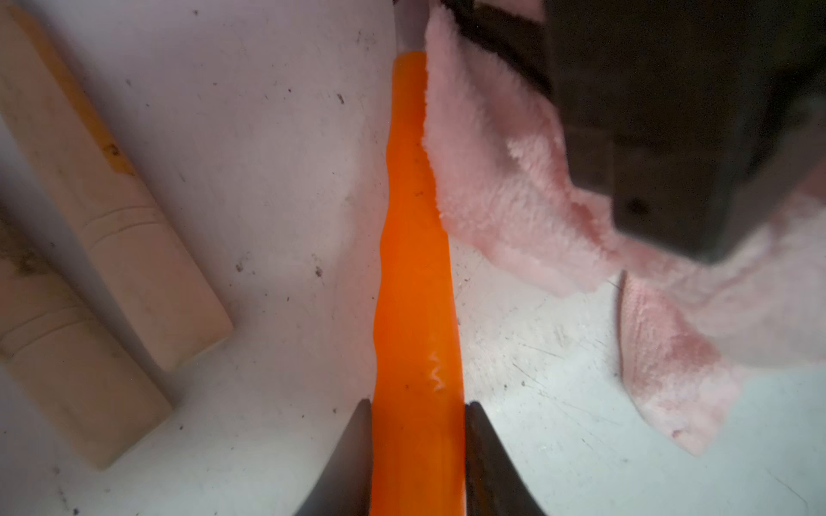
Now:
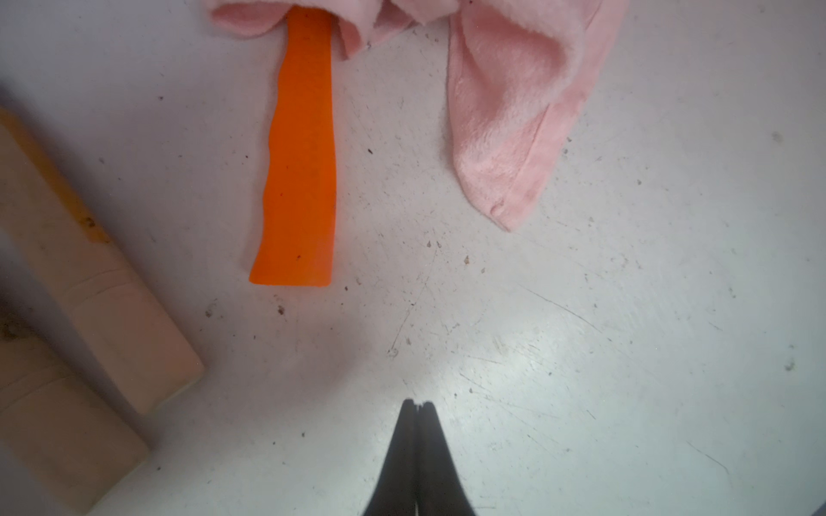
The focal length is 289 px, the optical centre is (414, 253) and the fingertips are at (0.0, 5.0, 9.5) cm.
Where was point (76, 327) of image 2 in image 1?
[95, 266]
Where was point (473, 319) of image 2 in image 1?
[533, 304]
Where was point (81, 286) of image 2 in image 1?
[101, 220]
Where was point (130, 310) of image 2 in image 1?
[155, 254]
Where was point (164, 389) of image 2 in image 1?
[189, 346]
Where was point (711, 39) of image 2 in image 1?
out of view
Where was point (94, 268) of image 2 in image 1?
[116, 201]
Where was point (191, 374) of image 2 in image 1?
[219, 333]
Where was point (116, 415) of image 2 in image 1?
[139, 368]
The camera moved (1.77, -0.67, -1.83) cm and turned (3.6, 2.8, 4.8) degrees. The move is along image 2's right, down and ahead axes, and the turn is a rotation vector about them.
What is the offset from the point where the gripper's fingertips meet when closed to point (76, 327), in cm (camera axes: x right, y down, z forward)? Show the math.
In image 1: (95, 266)
Lens distortion: small
Without the rotation = (95, 266) rotated by (-3.6, -2.8, -4.8) degrees = (62, 315)
Shift in x = 62 - 76 = -14 px
Pixels from centre = 62 - 414 = -352 px
Depth = (focal length * move right - pixels from centre * move ahead) / shift = (289 * 1.77 - (-352) * (-1.83)) / (-14) = (511.53 - 644.16) / (-14) = -132.63 / (-14) = 9.5 cm
Right of the camera ~ -11.2 cm
Down from the camera ~ 2.2 cm
From the fingertips = (right, down, depth) - fingertips = (-11.2, 2.2, 9.5) - (0.0, 5.0, 9.5) = (-11.2, -2.8, 0.0) cm
Between the fingers? no
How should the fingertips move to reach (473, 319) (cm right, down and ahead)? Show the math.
In image 1: (533, 304)
Lens distortion: small
Without the rotation = (533, 304) rotated by (-3.6, -2.8, -4.8) degrees = (523, 312)
Shift in x = 523 - 473 = 50 px
Pixels from centre = 523 - 414 = 109 px
Depth = (focal length * move right - pixels from centre * move ahead) / shift = (289 * 1.77 - 109 * (-1.83)) / 50 = (511.53 - (-199.47)) / 50 = 711 / 50 = 14.2 cm
Right of the camera ~ 2.9 cm
Down from the camera ~ 3.0 cm
From the fingertips = (right, down, depth) - fingertips = (2.9, 3.0, 14.2) - (0.0, 5.0, 9.5) = (2.9, -2.0, 4.7) cm
Between the fingers? no
